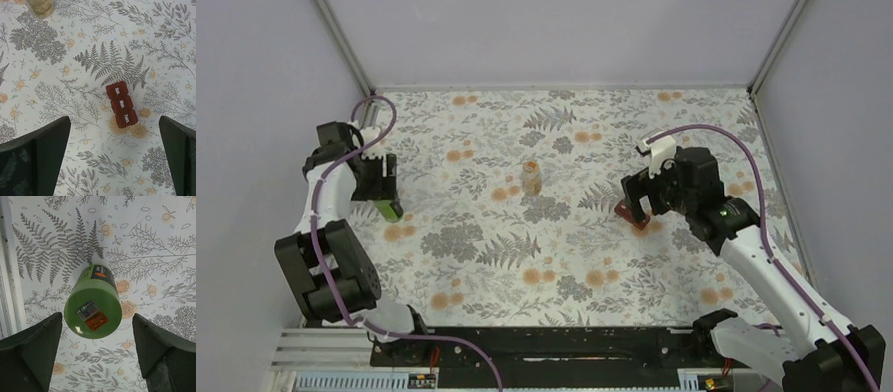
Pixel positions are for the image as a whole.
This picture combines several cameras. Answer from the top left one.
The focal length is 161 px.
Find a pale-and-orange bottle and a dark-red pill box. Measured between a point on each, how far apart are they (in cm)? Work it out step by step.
Pale-and-orange bottle: at (40, 6), depth ≈ 29.7 cm
Dark-red pill box: at (121, 104), depth ≈ 30.3 cm
Difference across the image ≈ 23.9 cm
Depth difference = 30.3 − 29.7 = 0.6 cm
Total distance = √(difference across the image² + depth difference²) = √(23.9² + 0.6²) = 23.9 cm
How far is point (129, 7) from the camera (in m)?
0.346
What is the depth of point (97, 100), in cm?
32.4
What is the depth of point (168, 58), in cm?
34.1
